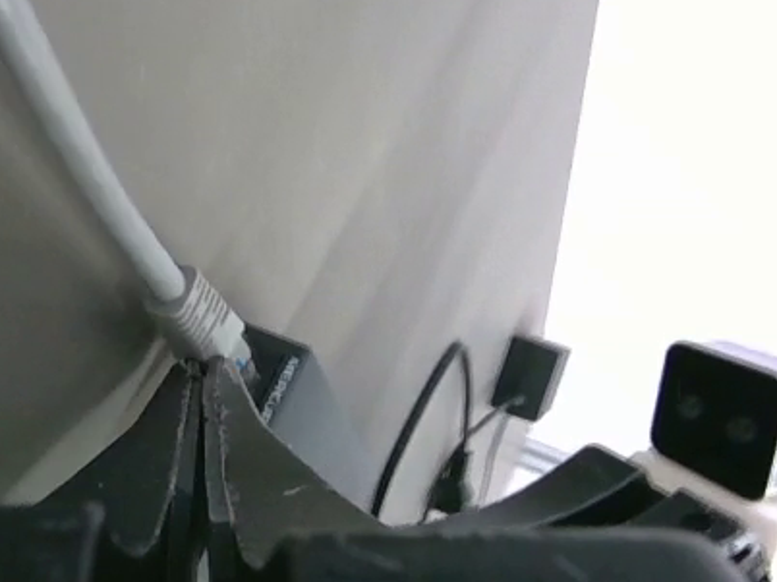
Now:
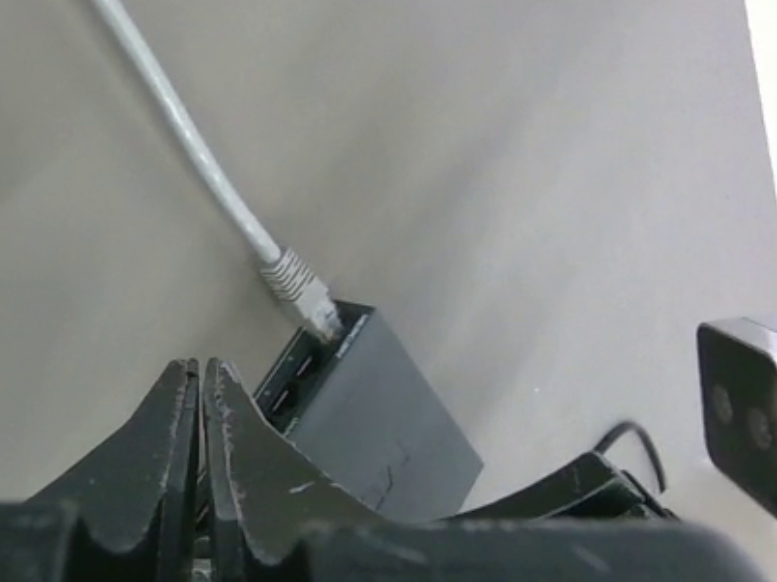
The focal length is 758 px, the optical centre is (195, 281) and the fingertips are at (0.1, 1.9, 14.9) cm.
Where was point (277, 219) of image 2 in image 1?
[181, 250]
